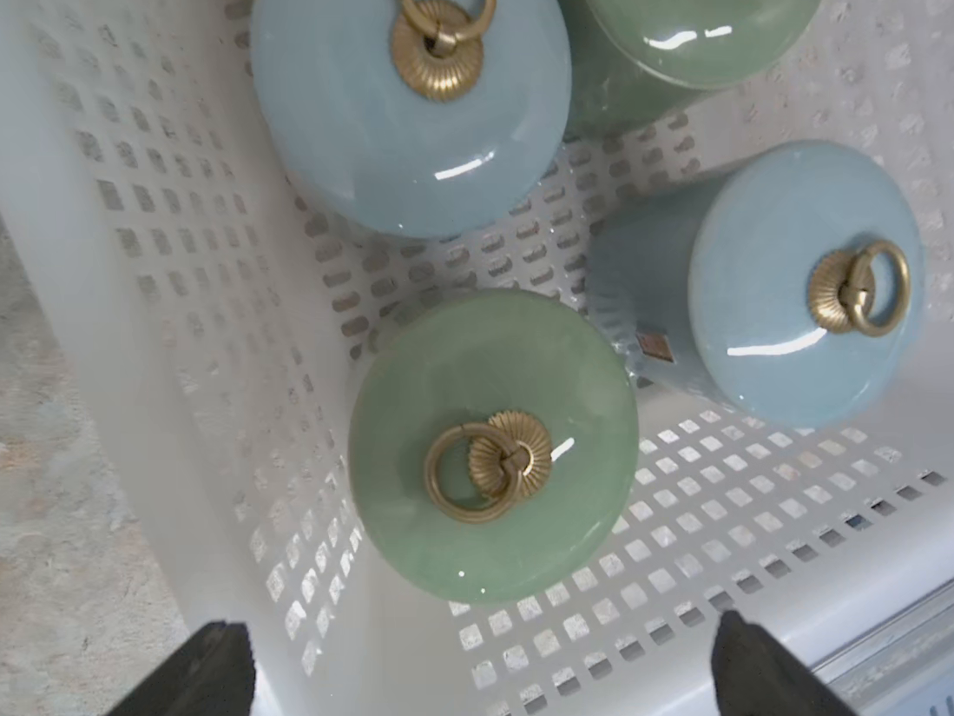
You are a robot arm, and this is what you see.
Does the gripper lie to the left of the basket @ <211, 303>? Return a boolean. false
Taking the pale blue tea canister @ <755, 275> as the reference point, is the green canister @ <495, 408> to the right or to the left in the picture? left
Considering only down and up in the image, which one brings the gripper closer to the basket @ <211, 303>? up
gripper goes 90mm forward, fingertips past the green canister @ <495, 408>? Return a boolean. true
